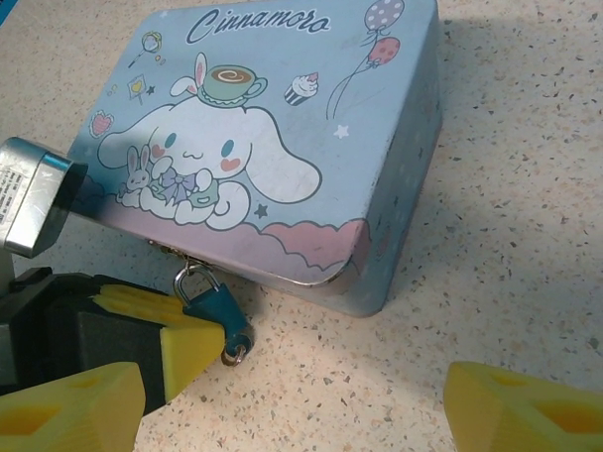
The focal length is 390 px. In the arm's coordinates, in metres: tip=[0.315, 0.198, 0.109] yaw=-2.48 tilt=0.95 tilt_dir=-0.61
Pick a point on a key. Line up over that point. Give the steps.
Key: pixel (234, 345)
Going straight down, the gripper lands at: (376, 397)
Error right in the image ≈ -0.068 m
Error up in the image ≈ 0.026 m
Image right, in the arm's axes = (cos(yaw), sin(yaw)) = (cos(-2.48), sin(-2.48)) = (-0.789, -0.614)
Image up, in the arm's axes = (-sin(yaw), cos(yaw)) = (0.614, -0.789)
Move = error right × image right + error up × image up = -0.068 × (-0.789, -0.614) + 0.026 × (0.614, -0.789) = (0.070, 0.021) m
Goal = tip + move = (0.315, 0.198) + (0.070, 0.021) = (0.385, 0.219) m
Length of the move = √(0.070² + 0.021²) = 0.073 m
Lined up before moving (within 0.02 m)? 0.073 ≥ 0.02, so no
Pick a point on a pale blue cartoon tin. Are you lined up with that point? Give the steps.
Pale blue cartoon tin: pixel (266, 135)
Going straight down, the gripper lands at: (376, 397)
Error right in the image ≈ -0.018 m
Error up in the image ≈ 0.095 m
Image right, in the arm's axes = (cos(yaw), sin(yaw)) = (cos(-2.48), sin(-2.48)) = (-0.789, -0.614)
Image up, in the arm's axes = (-sin(yaw), cos(yaw)) = (0.614, -0.789)
Move = error right × image right + error up × image up = -0.018 × (-0.789, -0.614) + 0.095 × (0.614, -0.789) = (0.073, -0.064) m
Goal = tip + move = (0.315, 0.198) + (0.073, -0.064) = (0.388, 0.134) m
Length of the move = √(0.073² + (-0.064)²) = 0.097 m
Lined up (within 0.02 m)? 0.097 ≥ 0.02, so no
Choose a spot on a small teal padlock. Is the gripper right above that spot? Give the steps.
Small teal padlock: pixel (211, 308)
Going straight down, the gripper lands at: (376, 397)
Error right in the image ≈ -0.071 m
Error up in the image ≈ 0.042 m
Image right, in the arm's axes = (cos(yaw), sin(yaw)) = (cos(-2.48), sin(-2.48)) = (-0.789, -0.614)
Image up, in the arm's axes = (-sin(yaw), cos(yaw)) = (0.614, -0.789)
Move = error right × image right + error up × image up = -0.071 × (-0.789, -0.614) + 0.042 × (0.614, -0.789) = (0.082, 0.010) m
Goal = tip + move = (0.315, 0.198) + (0.082, 0.010) = (0.397, 0.208) m
Length of the move = √(0.082² + 0.010²) = 0.083 m
Lined up (within 0.02 m)? 0.083 ≥ 0.02, so no
